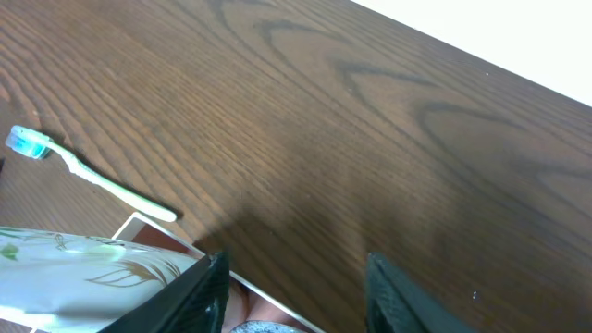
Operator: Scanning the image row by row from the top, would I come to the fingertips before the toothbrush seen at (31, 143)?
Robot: no
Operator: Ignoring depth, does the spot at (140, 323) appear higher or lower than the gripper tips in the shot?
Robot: lower
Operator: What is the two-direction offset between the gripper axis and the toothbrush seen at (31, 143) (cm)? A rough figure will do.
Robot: 25 centimetres to the left, 3 centimetres down
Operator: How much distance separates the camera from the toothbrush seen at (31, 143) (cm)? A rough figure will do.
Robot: 28 centimetres
